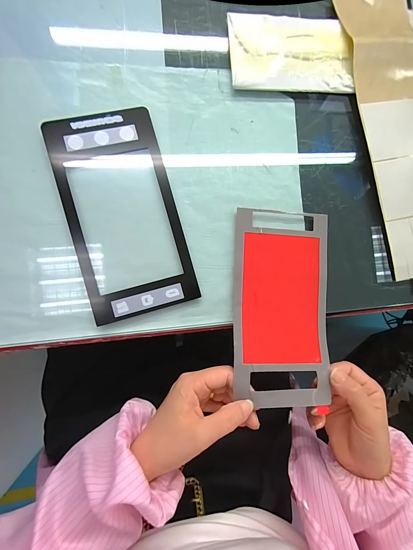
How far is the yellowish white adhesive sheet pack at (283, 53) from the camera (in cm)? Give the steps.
Edges: (228, 51), (352, 55)
Real size ≈ 13.7 cm
Size in pixels = √((352 − 228)² + (55 − 51)²) = 124 px
Focal length ≈ 270 px
Depth = focal length × real size ÷ size in pixels = 270 × 13.7 ÷ 124 = 29.8 cm
